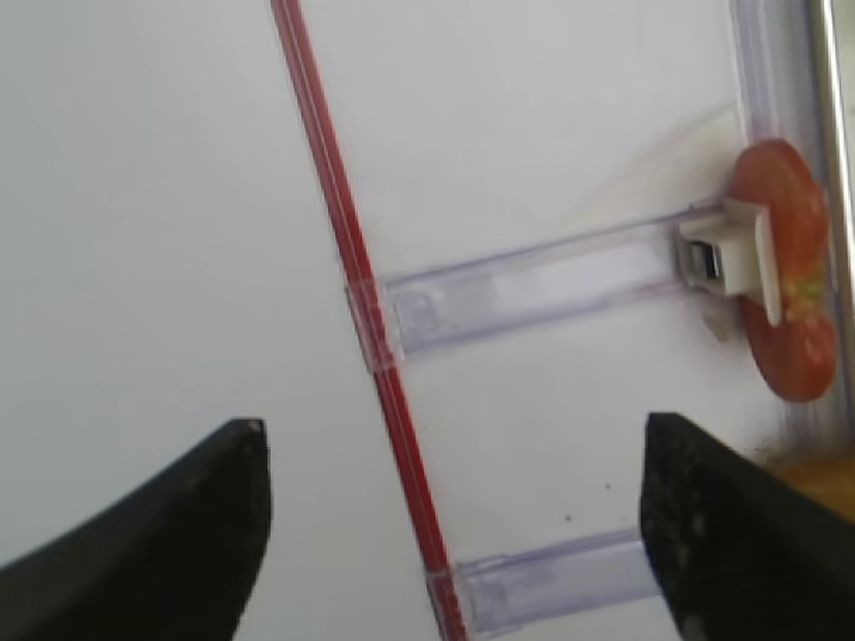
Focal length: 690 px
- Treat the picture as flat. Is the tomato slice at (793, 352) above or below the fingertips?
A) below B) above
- B
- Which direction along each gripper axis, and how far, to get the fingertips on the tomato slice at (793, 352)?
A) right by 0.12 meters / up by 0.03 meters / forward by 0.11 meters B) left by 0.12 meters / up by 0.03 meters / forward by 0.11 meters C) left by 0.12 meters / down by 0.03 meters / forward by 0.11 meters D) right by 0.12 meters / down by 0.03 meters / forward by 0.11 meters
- D
